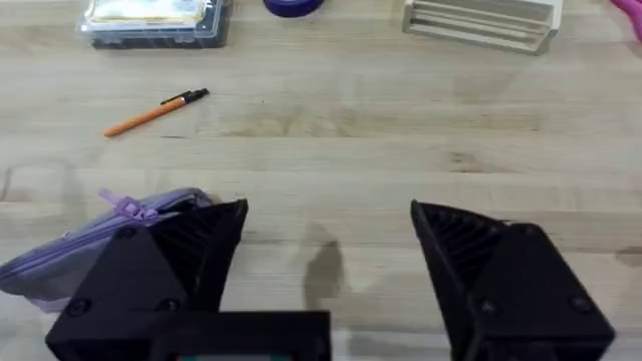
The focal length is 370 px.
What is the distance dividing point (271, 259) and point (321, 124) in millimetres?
180

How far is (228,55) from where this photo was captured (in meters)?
0.52

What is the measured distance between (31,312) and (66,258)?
145mm

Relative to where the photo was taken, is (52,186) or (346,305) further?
(52,186)

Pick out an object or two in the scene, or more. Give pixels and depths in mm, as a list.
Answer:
- bag [128, 210]: 344 mm

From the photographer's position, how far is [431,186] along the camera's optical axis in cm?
44.1

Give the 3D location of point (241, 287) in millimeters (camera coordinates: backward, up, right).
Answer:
(-419, -128, -96)

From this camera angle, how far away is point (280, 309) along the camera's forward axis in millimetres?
407

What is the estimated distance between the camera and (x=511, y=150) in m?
0.45

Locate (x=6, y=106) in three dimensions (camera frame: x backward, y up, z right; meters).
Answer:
(-0.514, 0.096, -0.447)

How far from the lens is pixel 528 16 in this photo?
45.7 centimetres

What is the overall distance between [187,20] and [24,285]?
0.36 metres

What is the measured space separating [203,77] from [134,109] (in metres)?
0.10

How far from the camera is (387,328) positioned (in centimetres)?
39.7

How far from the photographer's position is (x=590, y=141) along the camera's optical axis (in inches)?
17.47

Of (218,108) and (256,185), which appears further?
(218,108)

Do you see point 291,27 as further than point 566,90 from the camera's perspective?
Yes

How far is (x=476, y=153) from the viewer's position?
0.45 metres
